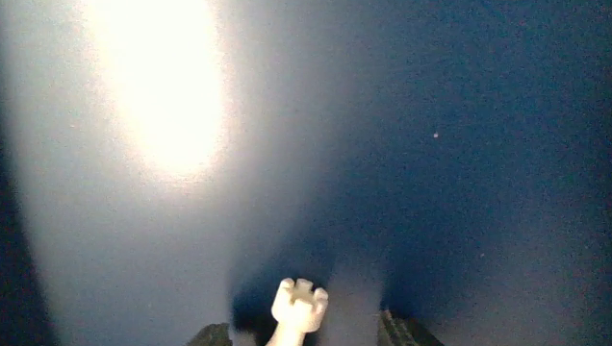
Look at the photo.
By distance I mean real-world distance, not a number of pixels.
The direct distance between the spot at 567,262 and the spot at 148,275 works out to 0.092 metres.
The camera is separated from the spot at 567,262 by 0.081 metres.
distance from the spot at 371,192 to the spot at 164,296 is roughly 0.057 metres
